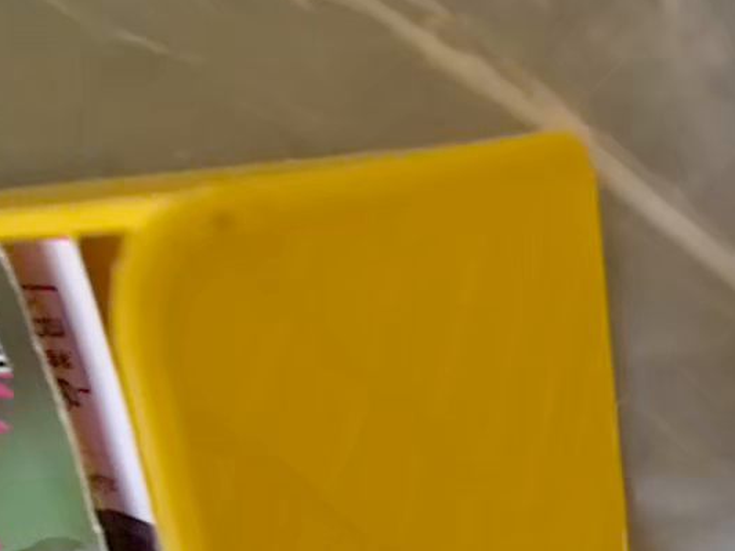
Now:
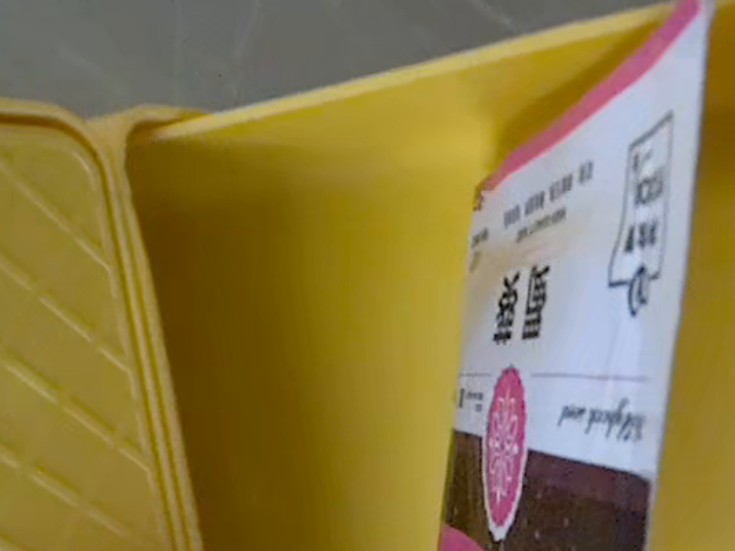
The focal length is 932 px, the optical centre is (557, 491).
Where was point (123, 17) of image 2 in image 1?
out of view
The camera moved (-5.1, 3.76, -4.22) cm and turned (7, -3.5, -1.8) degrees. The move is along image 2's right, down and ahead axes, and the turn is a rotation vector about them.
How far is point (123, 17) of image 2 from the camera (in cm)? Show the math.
Match in image 1: out of view, so can't triangulate
Depth ≈ 22.8 cm
